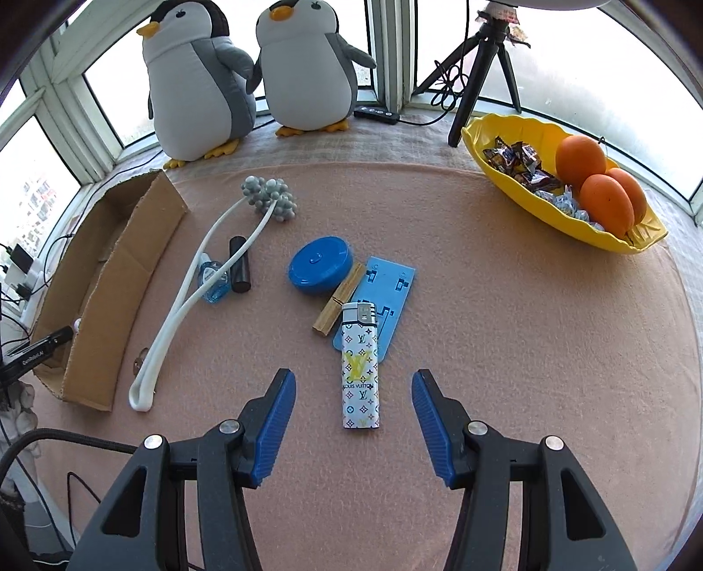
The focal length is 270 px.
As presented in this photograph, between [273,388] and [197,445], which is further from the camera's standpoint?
[273,388]

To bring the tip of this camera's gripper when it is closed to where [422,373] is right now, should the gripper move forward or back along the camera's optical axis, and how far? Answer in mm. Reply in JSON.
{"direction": "back", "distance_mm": 22}

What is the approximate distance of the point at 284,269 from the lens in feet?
0.716

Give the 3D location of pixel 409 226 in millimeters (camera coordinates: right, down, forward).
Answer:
(49, -69, 227)

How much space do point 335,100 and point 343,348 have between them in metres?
0.307

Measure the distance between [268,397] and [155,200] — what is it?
10.11 inches

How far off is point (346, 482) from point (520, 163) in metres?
0.327

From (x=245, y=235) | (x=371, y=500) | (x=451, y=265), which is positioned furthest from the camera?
(x=245, y=235)

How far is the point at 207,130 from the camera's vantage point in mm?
289

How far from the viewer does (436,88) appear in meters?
0.310

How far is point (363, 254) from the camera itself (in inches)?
8.57

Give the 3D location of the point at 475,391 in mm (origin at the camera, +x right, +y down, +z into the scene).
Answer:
(83, 58, 163)

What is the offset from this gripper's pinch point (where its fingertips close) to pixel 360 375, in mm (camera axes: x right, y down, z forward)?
(3, 6, 34)

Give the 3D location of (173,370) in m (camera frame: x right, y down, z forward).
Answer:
(-0.149, 0.054, 0.187)

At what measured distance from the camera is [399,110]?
331 millimetres

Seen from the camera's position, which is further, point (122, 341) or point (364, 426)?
point (122, 341)

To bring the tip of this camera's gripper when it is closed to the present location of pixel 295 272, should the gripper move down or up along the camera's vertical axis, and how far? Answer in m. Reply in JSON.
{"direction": "up", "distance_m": 0.061}

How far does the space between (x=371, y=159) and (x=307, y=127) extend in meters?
0.114

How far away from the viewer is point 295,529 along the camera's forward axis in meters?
0.131

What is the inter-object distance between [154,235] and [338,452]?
10.55 inches

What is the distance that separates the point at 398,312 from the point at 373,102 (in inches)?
13.98

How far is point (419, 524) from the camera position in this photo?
0.420 ft

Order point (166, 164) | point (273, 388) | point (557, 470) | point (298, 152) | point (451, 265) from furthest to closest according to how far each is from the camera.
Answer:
point (166, 164) → point (298, 152) → point (451, 265) → point (273, 388) → point (557, 470)

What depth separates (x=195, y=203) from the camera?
277 millimetres

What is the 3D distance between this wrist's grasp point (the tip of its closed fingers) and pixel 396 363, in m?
0.056

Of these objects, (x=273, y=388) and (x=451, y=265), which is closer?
(x=273, y=388)

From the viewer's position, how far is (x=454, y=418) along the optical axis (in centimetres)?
8.0
